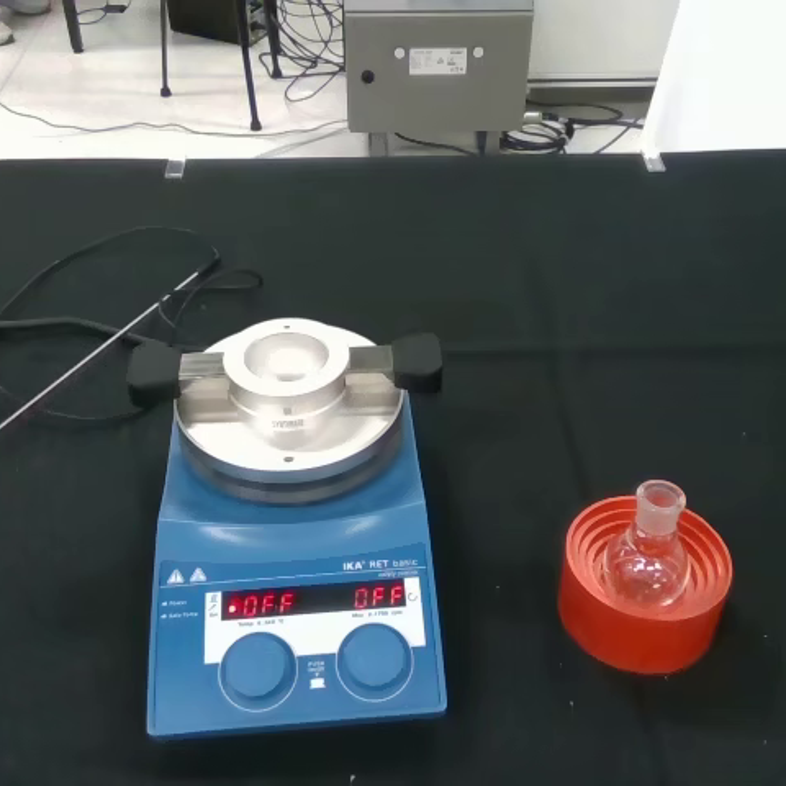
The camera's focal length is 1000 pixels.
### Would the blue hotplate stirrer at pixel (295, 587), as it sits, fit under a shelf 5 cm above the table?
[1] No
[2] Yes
1

